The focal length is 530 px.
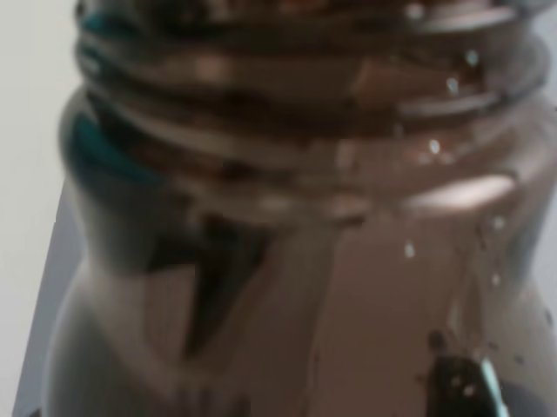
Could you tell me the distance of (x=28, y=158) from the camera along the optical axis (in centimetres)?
26.7

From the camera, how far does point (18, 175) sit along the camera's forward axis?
264mm

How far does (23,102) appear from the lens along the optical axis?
0.831 feet

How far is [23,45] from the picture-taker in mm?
242

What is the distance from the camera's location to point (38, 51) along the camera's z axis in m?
0.253

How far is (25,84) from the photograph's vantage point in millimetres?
252

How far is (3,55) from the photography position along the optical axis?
23.3 centimetres

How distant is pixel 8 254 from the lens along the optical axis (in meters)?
0.277
